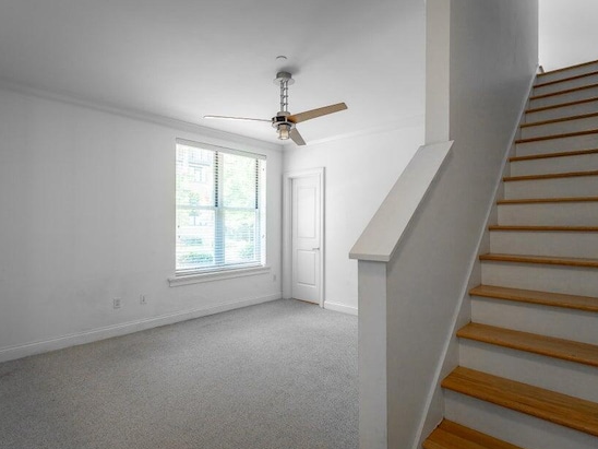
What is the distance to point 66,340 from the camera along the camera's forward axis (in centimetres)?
322

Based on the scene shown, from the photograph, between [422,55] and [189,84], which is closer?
[422,55]

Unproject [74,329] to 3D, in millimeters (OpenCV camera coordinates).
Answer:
(-2358, 1101, 3297)

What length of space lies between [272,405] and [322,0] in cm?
264

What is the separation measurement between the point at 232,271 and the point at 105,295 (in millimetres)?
1694

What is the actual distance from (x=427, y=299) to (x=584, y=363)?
1.91 ft

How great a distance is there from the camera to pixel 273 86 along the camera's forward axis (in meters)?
3.14

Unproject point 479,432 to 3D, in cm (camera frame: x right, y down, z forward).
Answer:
(75, 86, 134)

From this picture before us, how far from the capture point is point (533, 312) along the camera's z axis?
1.50 metres

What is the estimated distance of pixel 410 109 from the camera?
3.81m

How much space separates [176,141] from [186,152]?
0.66 feet

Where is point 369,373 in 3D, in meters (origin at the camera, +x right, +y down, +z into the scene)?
(0.26, 0.55, 1.19)

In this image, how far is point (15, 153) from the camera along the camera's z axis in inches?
117

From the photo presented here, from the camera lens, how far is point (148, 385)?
248 cm

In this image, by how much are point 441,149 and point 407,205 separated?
0.45 meters

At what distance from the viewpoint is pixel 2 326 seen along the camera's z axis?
2891mm

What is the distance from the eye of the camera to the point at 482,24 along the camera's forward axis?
6.29 ft

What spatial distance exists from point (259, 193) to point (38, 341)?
3.32 meters

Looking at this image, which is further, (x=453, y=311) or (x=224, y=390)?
(x=224, y=390)

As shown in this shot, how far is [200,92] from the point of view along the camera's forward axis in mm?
3231

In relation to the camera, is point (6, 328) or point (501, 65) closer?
point (501, 65)

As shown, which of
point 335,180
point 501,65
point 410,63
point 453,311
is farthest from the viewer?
point 335,180

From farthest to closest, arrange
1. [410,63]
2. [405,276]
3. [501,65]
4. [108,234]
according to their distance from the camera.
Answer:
[108,234]
[410,63]
[501,65]
[405,276]
